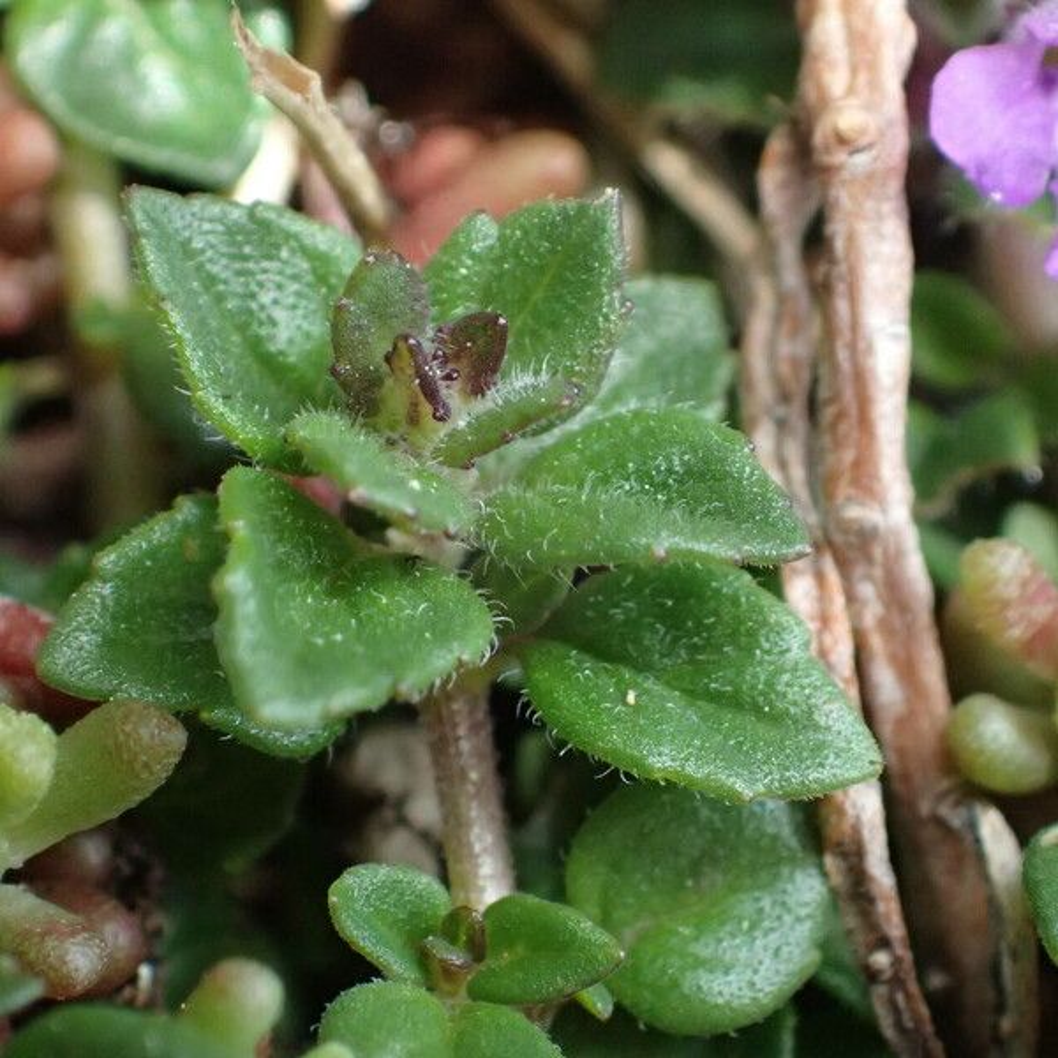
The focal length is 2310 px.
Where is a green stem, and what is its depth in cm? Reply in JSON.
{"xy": [97, 365], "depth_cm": 6.3}
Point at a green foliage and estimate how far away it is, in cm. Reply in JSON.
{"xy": [695, 686], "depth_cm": 4.7}
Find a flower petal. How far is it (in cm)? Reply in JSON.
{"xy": [997, 119], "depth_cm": 5.3}
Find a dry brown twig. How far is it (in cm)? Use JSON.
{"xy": [320, 131], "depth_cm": 5.5}
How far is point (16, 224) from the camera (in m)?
0.064
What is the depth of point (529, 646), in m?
0.049
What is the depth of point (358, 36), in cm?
6.9
